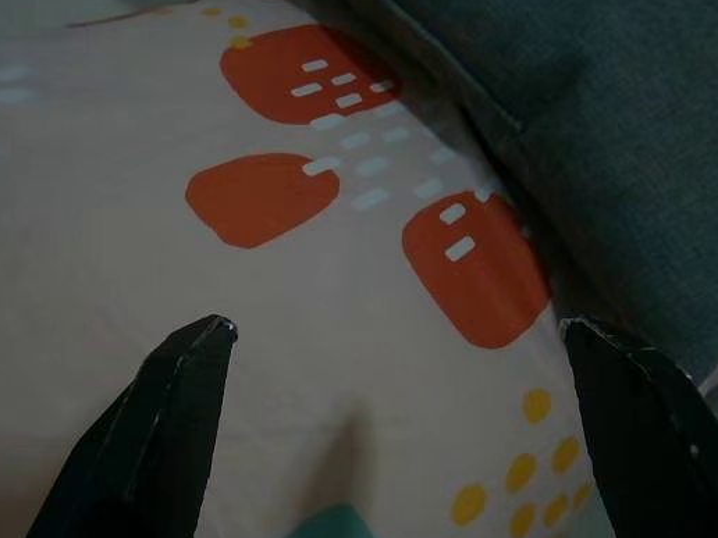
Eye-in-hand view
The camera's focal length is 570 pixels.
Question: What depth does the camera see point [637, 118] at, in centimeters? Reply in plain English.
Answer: 19.5 centimeters or so.

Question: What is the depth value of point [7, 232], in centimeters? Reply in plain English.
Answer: 16.9 centimeters or so.

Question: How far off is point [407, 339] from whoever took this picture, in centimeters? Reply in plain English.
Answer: I'd estimate 18.8 centimeters.

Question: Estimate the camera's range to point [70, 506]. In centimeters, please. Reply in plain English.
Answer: Approximately 6.4 centimeters.

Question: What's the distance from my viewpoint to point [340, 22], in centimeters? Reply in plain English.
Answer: Roughly 28.4 centimeters.

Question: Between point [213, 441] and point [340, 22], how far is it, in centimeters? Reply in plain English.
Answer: Roughly 24.0 centimeters.

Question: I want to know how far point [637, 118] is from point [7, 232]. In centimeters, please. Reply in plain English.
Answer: Roughly 20.7 centimeters in a straight line.

